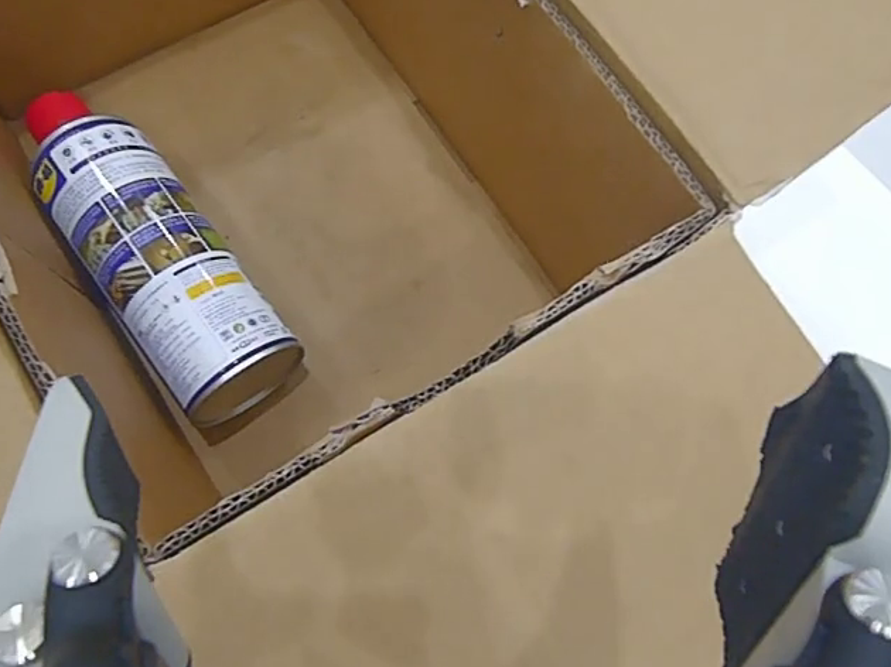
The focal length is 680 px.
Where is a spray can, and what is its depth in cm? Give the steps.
Position in the image: (167, 249)
Edges: (96, 295), (204, 215)
Size in the image = sqrt((204 - 96)**2 + (295 - 215)**2) = 134 px
Actual size ~ 6.5 cm
Distance from the camera = focal length * actual size / size in the image = 680 * 6.5 / 134 = 33.0 cm
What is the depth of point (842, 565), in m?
0.073
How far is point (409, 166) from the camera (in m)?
0.411
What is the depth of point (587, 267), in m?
0.349
